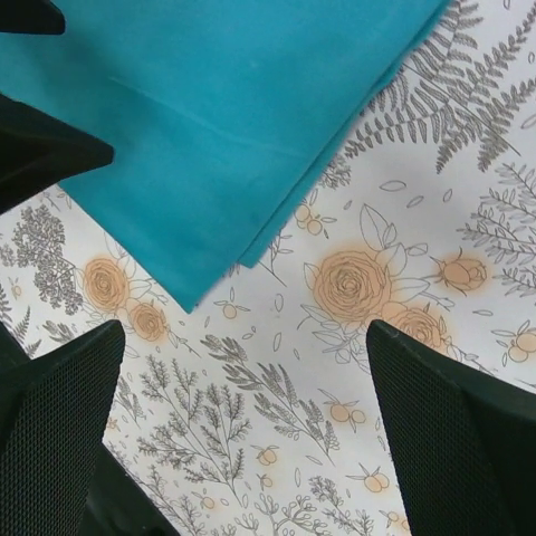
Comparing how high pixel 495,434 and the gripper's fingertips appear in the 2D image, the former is lower.
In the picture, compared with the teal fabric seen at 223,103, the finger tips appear lower.
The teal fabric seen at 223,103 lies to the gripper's left.
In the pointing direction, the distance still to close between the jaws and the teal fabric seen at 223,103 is 14cm.
